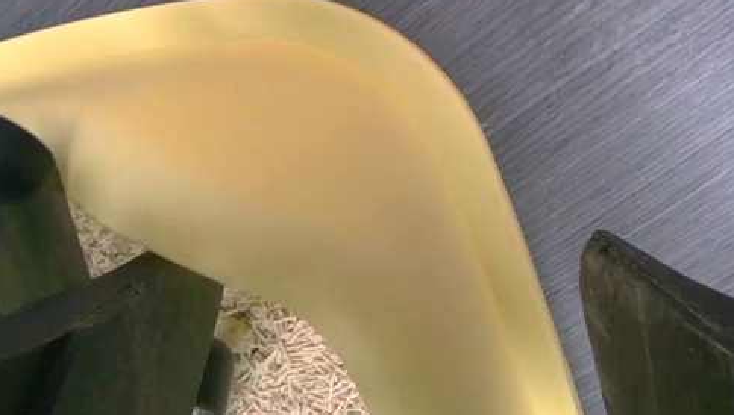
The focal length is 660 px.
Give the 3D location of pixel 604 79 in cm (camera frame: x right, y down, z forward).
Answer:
(9.0, -4.8, 24.0)

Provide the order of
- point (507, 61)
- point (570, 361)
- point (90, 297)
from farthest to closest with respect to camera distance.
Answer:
point (570, 361) → point (507, 61) → point (90, 297)

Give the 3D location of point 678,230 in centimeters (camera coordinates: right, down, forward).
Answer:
(12.2, 0.9, 24.9)

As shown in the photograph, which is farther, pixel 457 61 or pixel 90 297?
pixel 457 61

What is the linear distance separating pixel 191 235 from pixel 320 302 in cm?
2.6

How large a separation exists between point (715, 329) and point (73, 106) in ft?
0.367

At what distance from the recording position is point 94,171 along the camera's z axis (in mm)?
116

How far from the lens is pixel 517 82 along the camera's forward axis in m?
0.247

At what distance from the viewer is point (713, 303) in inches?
3.79

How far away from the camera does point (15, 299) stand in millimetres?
134

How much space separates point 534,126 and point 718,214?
7.8 cm

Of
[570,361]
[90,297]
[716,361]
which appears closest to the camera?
[716,361]

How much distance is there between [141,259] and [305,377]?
0.545 feet

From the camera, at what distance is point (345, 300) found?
123mm

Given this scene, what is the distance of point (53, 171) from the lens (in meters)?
0.114

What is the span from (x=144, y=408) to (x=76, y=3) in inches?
8.57

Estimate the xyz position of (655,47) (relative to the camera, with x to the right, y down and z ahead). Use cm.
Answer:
(10.7, -5.9, 23.2)

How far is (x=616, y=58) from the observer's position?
9.31 inches

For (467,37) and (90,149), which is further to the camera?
(467,37)

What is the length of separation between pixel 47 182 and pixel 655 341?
103 millimetres

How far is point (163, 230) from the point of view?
0.374 ft

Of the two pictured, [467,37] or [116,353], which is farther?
[467,37]

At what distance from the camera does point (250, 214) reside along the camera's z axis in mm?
117
